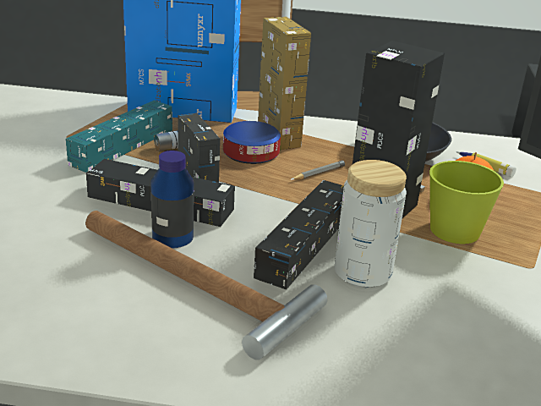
Can you tell how far the box at (118, 135) is from the camera? Tell me briefly. 105.3 centimetres from the camera.
When you look at this picture and think about how far things are from the camera, which would you say is nearer, the can at (251, 142) or point (183, 379)? Tell me briefly. point (183, 379)
Which of these is closer to the viewer: point (314, 227) or point (85, 94)? Tell me briefly. Point (314, 227).
Camera-to-point (225, 352) range? Tell me briefly. 71.7 centimetres, roughly.
